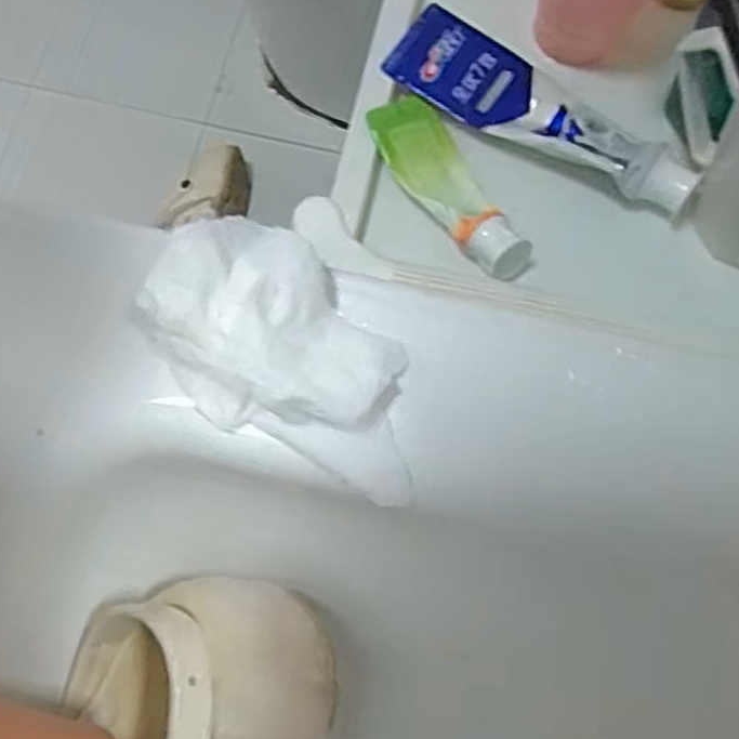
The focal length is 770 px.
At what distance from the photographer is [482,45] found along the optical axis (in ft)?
1.543

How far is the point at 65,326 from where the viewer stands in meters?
0.324

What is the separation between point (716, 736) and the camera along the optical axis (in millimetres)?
308

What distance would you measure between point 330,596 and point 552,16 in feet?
1.167

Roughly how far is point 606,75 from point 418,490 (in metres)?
0.306

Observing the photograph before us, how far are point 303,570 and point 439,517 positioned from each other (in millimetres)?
80

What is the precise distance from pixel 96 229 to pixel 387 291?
127 mm

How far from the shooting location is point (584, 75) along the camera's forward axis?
47.8 centimetres

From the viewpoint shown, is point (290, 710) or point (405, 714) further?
point (405, 714)

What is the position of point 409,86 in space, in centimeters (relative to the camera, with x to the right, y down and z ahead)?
(2.4, -16.8, 46.7)

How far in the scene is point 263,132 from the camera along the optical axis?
1287mm

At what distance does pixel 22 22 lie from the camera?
1.424 meters

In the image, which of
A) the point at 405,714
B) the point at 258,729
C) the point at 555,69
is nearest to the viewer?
the point at 258,729

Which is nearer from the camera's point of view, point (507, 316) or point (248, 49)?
point (507, 316)

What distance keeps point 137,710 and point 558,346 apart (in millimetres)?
251

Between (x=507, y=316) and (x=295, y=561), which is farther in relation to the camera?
(x=295, y=561)

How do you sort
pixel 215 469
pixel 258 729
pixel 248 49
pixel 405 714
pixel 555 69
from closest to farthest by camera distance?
pixel 258 729 < pixel 215 469 < pixel 405 714 < pixel 555 69 < pixel 248 49

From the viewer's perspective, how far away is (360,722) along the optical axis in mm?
397

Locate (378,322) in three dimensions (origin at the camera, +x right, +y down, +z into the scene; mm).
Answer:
(4, -19, 325)

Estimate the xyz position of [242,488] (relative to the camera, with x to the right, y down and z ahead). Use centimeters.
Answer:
(-5.6, 5.3, 34.2)

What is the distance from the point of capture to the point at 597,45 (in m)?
0.473

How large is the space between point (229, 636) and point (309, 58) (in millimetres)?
1097

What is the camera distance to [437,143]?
1.518 ft
